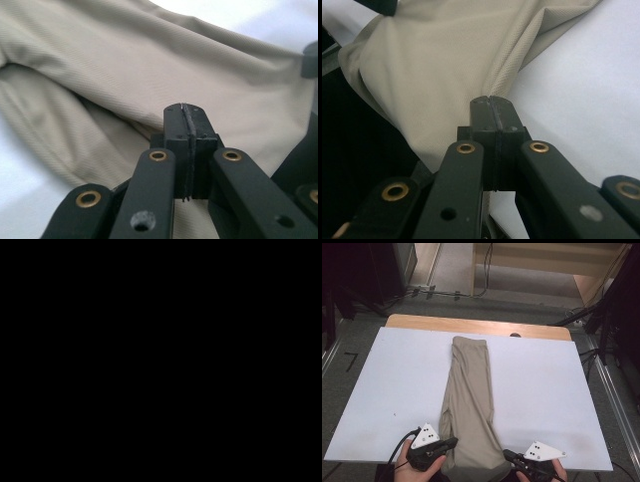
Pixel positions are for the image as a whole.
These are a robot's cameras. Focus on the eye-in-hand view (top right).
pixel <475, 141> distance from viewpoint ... 8.1 centimeters
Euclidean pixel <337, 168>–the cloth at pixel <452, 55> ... 22.1 centimeters
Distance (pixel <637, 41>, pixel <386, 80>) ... 18.3 centimeters
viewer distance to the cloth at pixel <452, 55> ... 15.8 centimeters
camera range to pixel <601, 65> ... 15.3 centimeters
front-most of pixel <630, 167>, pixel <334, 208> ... pixel <630, 167>
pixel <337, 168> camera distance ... 26.4 centimeters
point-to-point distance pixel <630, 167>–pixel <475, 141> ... 8.8 centimeters
